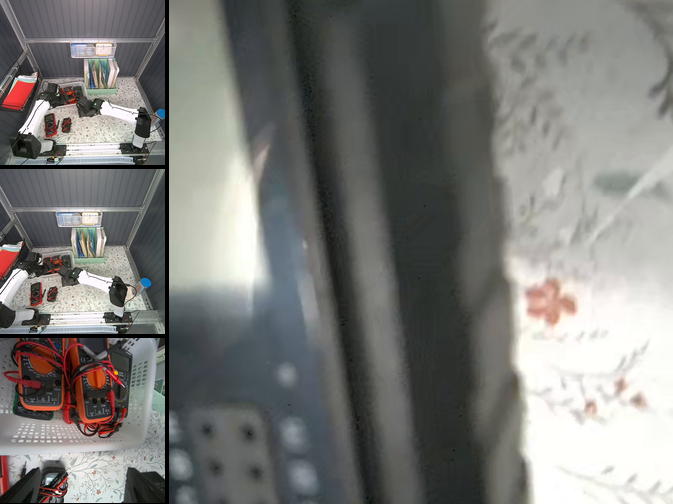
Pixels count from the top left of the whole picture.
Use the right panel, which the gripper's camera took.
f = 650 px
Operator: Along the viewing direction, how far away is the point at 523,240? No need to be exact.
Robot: Approximately 23 cm.
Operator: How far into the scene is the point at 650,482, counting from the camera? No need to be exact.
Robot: Approximately 23 cm.
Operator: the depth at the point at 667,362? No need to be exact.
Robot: Approximately 23 cm.
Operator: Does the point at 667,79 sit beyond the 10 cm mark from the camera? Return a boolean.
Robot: True
